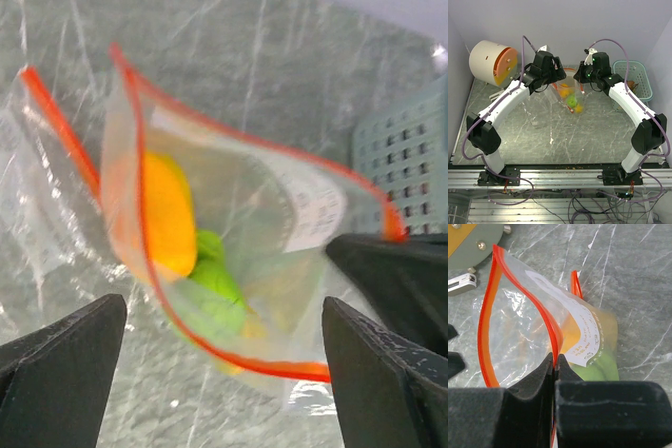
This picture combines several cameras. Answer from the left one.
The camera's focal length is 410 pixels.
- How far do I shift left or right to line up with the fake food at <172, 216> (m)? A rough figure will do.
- 0.05 m to the left
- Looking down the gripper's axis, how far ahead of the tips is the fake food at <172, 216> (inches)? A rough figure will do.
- 6 in
